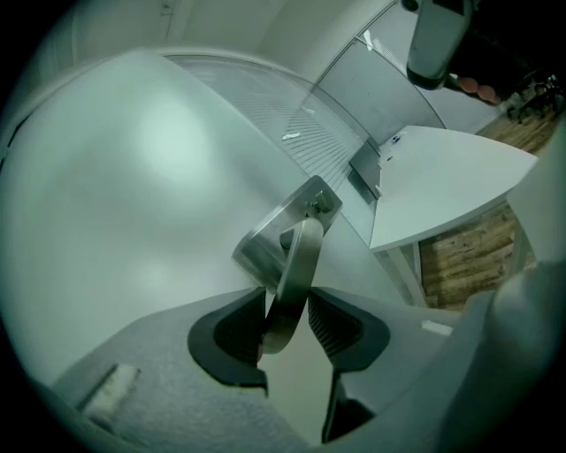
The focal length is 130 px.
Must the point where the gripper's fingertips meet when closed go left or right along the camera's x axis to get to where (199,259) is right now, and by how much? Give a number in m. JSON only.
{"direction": "left", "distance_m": 0.143}

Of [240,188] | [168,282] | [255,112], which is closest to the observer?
[168,282]

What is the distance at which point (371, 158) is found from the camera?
2.644 feet

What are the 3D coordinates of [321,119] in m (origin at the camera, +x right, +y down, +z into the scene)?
(0.265, -0.751, 0.786)

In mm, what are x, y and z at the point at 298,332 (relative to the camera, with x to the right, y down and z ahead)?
(28, 209, 216)

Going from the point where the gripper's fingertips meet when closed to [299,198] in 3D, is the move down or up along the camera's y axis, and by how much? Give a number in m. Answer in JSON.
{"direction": "up", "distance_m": 0.083}

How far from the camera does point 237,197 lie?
10.42 inches

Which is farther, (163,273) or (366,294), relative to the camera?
(366,294)

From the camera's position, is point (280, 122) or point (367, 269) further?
point (280, 122)

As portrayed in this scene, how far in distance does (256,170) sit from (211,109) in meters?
0.295

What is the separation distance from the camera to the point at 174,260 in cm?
16.9

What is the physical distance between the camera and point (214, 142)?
285 millimetres

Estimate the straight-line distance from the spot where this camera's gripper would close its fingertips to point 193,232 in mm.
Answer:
188

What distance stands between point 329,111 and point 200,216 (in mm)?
1514

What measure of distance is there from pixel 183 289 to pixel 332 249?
0.322 m

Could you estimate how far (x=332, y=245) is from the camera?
13.05 inches

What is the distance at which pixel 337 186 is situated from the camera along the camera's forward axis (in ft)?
1.574

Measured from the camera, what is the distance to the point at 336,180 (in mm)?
497

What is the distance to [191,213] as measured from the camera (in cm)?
20.7

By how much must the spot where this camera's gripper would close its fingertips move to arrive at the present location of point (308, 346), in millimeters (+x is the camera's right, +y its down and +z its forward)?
(40, 193, 102)

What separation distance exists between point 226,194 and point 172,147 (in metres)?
0.179

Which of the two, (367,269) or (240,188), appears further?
(367,269)

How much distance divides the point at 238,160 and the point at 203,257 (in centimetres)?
23.7

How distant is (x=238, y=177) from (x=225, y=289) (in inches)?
9.08

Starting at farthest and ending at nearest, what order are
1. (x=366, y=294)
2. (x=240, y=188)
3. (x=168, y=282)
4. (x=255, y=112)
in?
(x=255, y=112) > (x=366, y=294) > (x=240, y=188) > (x=168, y=282)

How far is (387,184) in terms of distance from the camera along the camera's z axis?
1.916ft

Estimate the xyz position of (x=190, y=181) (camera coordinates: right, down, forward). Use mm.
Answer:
(-183, -84, 224)
